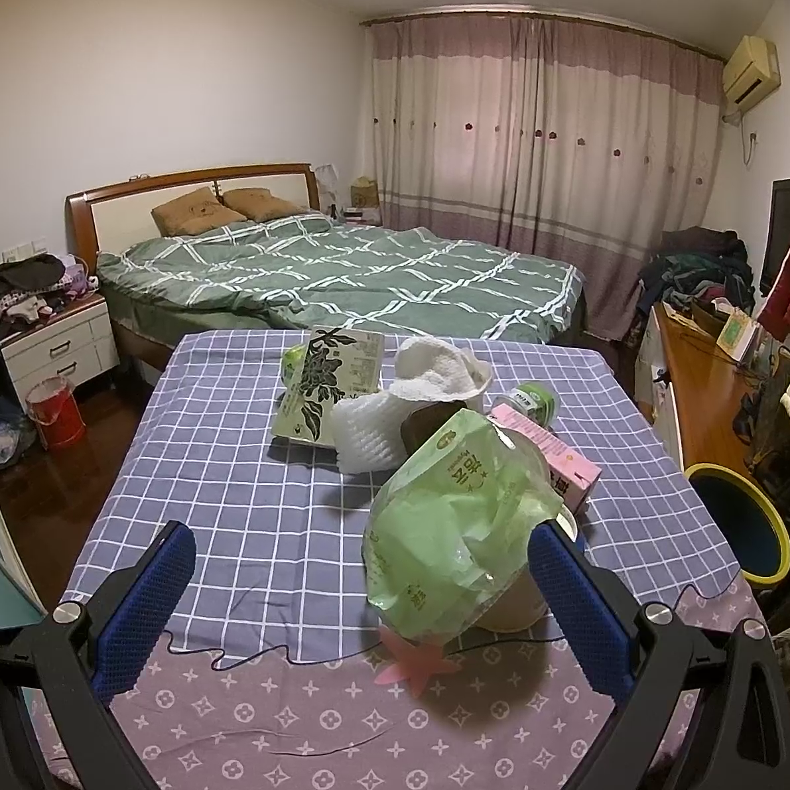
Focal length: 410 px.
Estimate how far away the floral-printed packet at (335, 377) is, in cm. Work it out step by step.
True size ≈ 11.9 cm
Edge pixels: (311, 444), (353, 330)
Size in the image = √((353 - 311)² + (444 - 330)²) = 121 px
Depth = focal length × true size / size in the image = 410 × 11.9 / 121 = 40.3 cm
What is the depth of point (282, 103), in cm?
236.2
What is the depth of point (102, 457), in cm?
146.3
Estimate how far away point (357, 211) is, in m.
3.323
